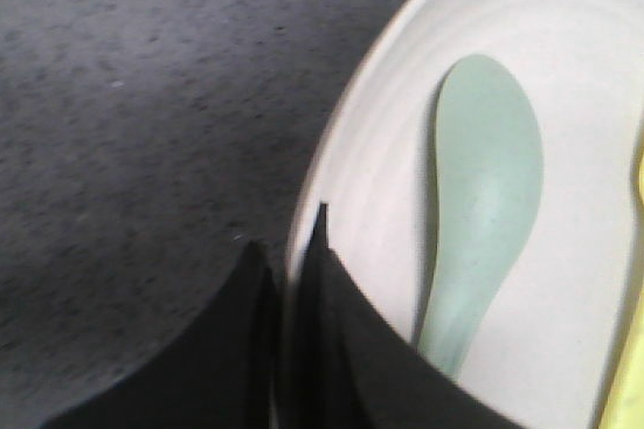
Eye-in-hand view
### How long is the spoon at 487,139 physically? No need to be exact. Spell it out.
nine centimetres

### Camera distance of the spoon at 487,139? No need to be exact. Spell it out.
eighteen centimetres

